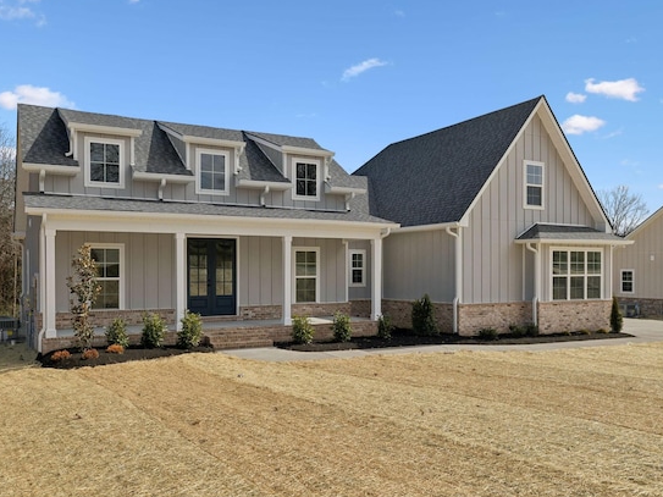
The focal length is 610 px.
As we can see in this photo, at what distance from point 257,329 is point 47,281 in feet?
17.5

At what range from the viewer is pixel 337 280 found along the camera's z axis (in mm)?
19673

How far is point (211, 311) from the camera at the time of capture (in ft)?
56.8

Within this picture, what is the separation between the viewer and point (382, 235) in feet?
60.2

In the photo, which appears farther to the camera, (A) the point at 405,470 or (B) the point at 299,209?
(B) the point at 299,209

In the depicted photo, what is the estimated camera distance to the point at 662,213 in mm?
29624

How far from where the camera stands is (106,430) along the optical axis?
24.5ft

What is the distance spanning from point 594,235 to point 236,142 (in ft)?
39.4

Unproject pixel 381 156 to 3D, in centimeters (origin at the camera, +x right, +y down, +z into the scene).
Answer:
(212, -389, 2585)

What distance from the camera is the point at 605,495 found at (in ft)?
17.5

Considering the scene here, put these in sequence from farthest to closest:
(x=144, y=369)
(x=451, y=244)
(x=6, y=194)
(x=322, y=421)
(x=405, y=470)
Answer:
(x=6, y=194) → (x=451, y=244) → (x=144, y=369) → (x=322, y=421) → (x=405, y=470)

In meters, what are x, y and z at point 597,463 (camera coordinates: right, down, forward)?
(2.69, 2.18, 6.24)

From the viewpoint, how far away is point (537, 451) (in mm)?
6638

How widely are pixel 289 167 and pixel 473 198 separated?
5721mm

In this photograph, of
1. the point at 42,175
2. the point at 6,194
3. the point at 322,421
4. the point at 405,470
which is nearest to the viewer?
the point at 405,470

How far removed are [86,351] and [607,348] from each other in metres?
13.3

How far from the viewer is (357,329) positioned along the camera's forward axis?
1749 cm

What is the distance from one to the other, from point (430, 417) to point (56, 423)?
4930 millimetres

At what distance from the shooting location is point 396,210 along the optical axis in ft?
71.2

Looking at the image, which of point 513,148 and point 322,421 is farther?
point 513,148

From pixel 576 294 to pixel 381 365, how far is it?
397 inches

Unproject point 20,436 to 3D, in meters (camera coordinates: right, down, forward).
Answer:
(-3.73, 2.26, 7.20)
